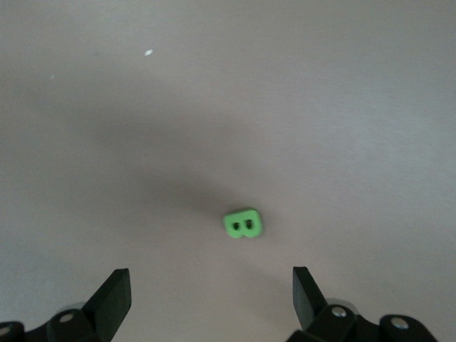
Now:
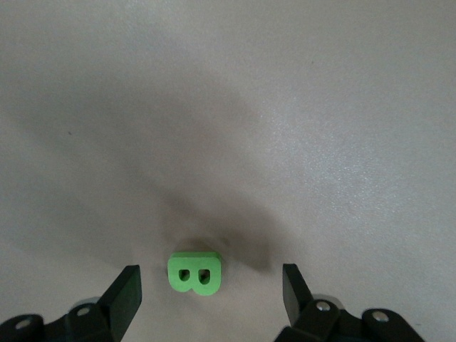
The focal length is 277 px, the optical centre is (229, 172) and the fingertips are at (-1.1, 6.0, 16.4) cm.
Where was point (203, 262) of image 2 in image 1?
[246, 215]
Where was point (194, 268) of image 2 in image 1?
[241, 220]
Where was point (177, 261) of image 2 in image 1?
[229, 217]
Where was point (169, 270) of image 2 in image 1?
[226, 224]
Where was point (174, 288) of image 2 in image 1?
[230, 235]
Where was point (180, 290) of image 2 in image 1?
[235, 236]
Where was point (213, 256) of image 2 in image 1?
[252, 210]
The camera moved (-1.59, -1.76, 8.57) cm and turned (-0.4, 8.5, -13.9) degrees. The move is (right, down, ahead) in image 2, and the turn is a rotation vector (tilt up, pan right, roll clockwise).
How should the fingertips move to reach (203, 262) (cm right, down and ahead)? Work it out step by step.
Match in image 1: (246, 215)
Lens distortion: small
Without the rotation = (246, 215) rotated by (0.4, -8.5, 13.9) degrees = (195, 211)
Disparity in y = 211 − 262 = -51 px
Pixels from centre = 211 − 172 = 39 px
Depth = (focal length × move down − pixels from centre × move ahead) / disparity = (277 × (-1.76) − 39 × 8.57) / (-51) = (-487.52 − 334.23) / (-51) = -821.75 / (-51) = 16.1 cm
Right of the camera = (x − centre x) × depth / focal length = (203 − 229) × 16.1 / 277 = -1.5 cm
Down from the camera = (y − centre y) × depth / focal length = (262 − 172) × 16.1 / 277 = 5.2 cm
Offset = (right, down, depth) − fingertips = (-1.5, 5.2, 16.1) − (-1.1, 6.0, 16.4) = (-0.4, -0.8, -0.3) cm
Would closing now pinch that exact spot? yes
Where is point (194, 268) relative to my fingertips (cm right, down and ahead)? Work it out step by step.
Match in image 1: (241, 220)
Lens distortion: small
Without the rotation = (241, 220) rotated by (0.4, -8.5, 13.9) degrees = (188, 215)
Disparity in y = 215 − 268 = -53 px
Pixels from centre = 215 − 172 = 43 px
Depth = (focal length × move down − pixels from centre × move ahead) / disparity = (277 × (-1.76) − 43 × 8.57) / (-53) = (-487.52 − 368.51) / (-53) = -856.03 / (-53) = 16.2 cm
Right of the camera = (x − centre x) × depth / focal length = (194 − 229) × 16.2 / 277 = -2.0 cm
Down from the camera = (y − centre y) × depth / focal length = (268 − 172) × 16.2 / 277 = 5.6 cm
Offset = (right, down, depth) − fingertips = (-2.0, 5.6, 16.2) − (-1.1, 6.0, 16.4) = (-0.9, -0.4, -0.2) cm
Would closing now pinch that exact spot? yes
